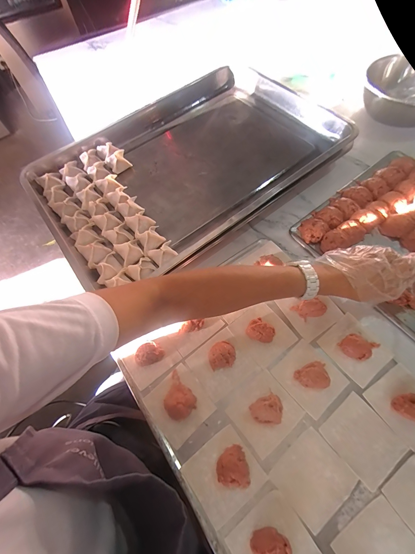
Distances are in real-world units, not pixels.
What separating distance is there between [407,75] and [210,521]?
92.9 centimetres

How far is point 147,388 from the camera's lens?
0.37m

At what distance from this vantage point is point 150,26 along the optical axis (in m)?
0.95

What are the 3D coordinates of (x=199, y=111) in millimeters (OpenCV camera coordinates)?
(-19, -413, 632)

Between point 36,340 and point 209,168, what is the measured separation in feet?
1.57

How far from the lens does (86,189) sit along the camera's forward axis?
0.50m

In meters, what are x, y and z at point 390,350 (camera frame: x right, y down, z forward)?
(0.269, 0.108, 0.372)

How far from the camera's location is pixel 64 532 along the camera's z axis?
0.19m

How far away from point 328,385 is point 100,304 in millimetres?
316

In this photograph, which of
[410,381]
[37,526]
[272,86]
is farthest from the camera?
[272,86]

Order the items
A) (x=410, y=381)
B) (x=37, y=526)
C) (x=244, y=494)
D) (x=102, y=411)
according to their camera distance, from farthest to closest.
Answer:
(x=102, y=411), (x=410, y=381), (x=244, y=494), (x=37, y=526)

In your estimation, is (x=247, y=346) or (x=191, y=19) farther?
(x=191, y=19)

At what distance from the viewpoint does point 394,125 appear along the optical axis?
588mm

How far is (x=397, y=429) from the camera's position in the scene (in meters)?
0.33

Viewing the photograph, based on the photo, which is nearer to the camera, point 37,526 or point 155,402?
point 37,526

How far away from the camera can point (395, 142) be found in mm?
564

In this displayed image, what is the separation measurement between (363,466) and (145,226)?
1.582 ft

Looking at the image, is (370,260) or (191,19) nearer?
(370,260)

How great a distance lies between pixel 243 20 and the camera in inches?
37.06

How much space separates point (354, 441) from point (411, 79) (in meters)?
0.78

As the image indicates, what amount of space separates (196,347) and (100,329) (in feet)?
0.69

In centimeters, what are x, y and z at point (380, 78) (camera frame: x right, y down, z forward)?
(39.4, -45.3, 57.7)

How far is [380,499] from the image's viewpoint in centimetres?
30.1
